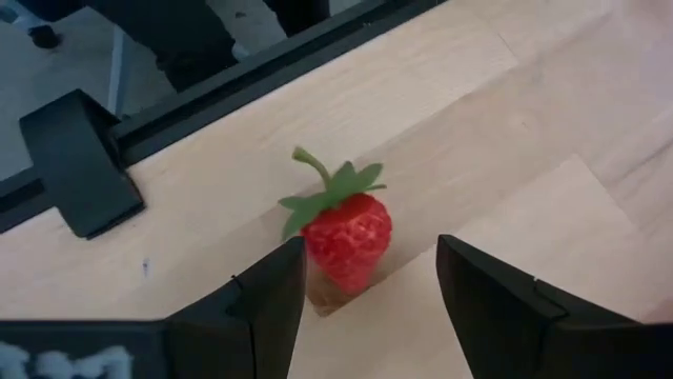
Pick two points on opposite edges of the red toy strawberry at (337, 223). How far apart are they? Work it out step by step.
Real span ≈ 3.4 cm
Endpoints: (292, 214), (390, 234)
Apparent span = sqrt((390 - 292)^2 + (234 - 214)^2) = 100 px
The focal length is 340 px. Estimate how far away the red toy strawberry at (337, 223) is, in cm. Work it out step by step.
Depth = focal length * real span / apparent span = 340 * 3.4 / 100 = 11.6 cm
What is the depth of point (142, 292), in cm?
12.8
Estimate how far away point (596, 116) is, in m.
0.16
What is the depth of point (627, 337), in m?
0.04
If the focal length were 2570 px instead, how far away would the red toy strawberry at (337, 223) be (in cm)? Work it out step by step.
Depth = focal length * real span / apparent span = 2570 * 3.4 / 100 = 87.4 cm
